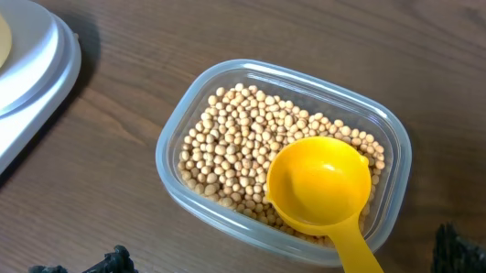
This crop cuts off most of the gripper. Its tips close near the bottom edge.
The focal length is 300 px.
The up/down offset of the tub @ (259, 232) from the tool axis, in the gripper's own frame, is 39 millimetres down.
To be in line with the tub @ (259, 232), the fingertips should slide 9 millimetres to the left.
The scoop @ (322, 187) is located 124 millimetres from the end effector's fingertips.
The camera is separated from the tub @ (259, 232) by 176 millimetres.
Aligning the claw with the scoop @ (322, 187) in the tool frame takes 34 millimetres to the right and 33 millimetres down.
